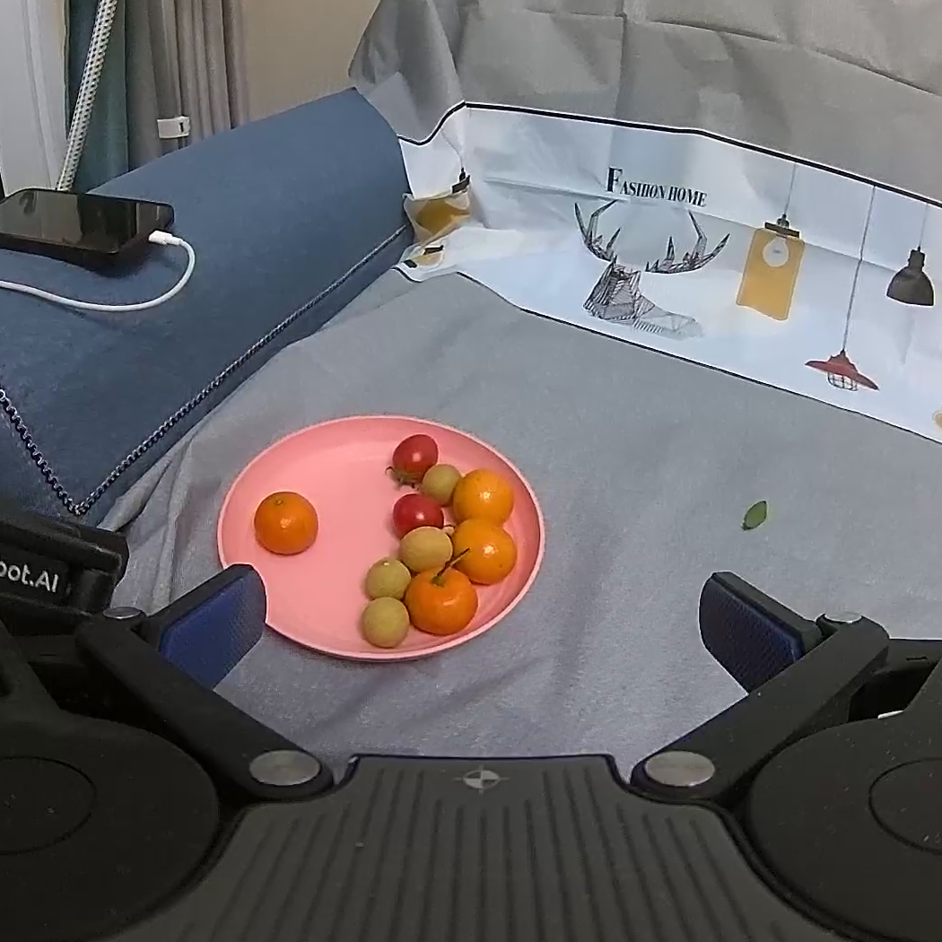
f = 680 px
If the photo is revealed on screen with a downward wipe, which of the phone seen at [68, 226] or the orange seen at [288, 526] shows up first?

the phone

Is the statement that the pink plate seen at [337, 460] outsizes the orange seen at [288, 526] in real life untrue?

no

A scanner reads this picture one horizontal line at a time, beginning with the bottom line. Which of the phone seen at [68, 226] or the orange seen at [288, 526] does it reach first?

the orange

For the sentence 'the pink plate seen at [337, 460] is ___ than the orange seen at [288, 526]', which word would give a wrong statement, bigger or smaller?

smaller

